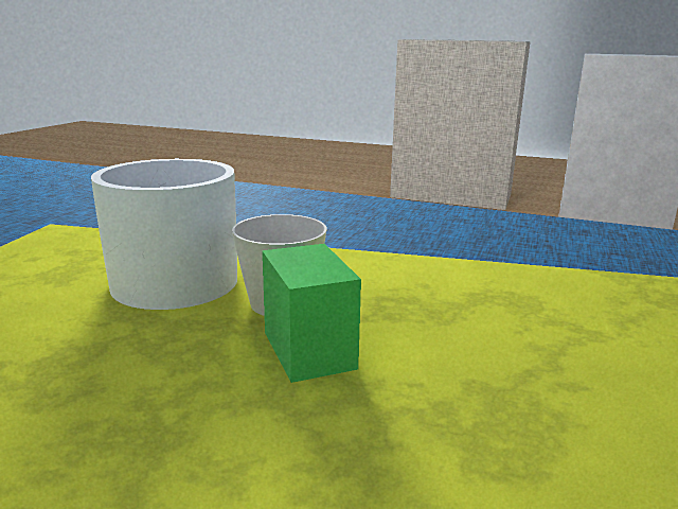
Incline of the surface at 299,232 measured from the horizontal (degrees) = 81
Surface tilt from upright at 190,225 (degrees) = 1
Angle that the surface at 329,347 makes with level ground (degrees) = 90
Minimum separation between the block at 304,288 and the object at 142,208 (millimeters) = 49
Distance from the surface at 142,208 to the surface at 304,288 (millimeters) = 108
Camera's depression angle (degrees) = 21
